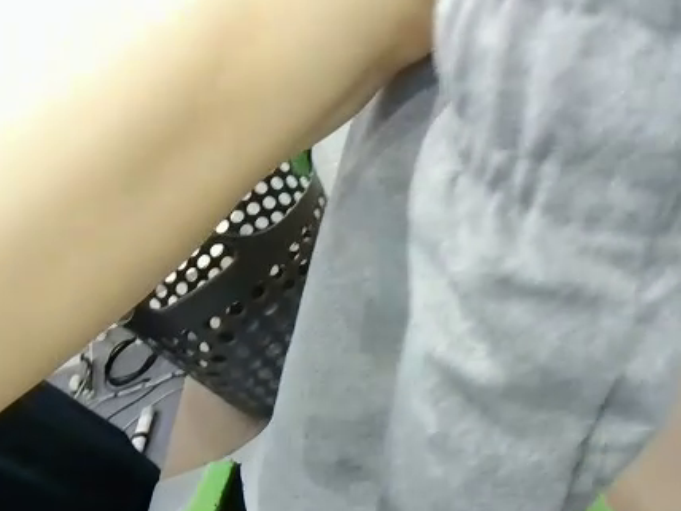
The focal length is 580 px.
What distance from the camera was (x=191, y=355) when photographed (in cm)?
48.0

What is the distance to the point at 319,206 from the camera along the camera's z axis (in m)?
0.51

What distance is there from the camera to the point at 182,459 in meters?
0.59

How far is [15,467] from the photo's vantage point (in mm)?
465

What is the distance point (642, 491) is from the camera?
0.36m

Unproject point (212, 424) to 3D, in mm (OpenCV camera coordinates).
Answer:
(-141, 186, 606)

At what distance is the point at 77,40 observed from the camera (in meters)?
1.59

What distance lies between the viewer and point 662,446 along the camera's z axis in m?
0.38

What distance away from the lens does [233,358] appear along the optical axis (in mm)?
489

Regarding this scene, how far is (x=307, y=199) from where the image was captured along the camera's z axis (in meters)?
0.50
